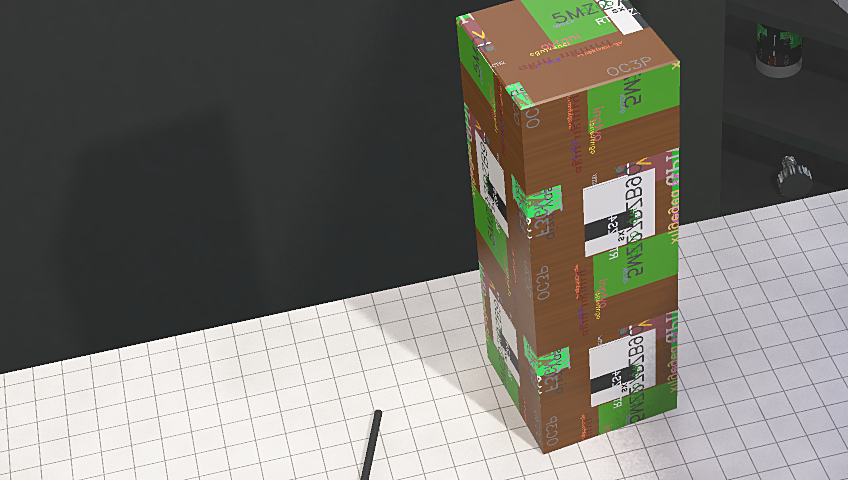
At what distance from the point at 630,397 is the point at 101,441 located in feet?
0.83

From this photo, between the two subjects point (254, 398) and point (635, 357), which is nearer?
point (635, 357)

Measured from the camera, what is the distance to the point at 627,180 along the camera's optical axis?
29.20 inches

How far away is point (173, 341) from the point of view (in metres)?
0.91

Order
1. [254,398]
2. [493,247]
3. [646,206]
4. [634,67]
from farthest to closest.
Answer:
[254,398] > [493,247] > [646,206] > [634,67]

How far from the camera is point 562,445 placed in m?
0.83

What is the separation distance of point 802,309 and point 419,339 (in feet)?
0.62

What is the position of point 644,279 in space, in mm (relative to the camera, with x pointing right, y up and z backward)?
(96, -17, -783)

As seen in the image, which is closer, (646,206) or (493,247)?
(646,206)

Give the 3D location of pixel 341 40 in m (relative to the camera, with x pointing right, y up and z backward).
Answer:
(-0.056, 0.134, -1.216)

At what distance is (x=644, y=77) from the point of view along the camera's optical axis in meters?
0.71

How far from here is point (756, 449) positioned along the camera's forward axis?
2.706 ft

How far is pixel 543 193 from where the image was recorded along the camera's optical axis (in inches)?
28.71

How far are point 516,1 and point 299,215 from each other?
0.58 metres

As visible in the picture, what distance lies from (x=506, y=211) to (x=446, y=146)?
535mm

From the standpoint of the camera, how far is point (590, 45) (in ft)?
2.37

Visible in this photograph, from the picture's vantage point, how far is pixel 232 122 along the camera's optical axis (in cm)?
124.0

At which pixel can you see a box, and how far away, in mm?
(575, 210), 742 mm
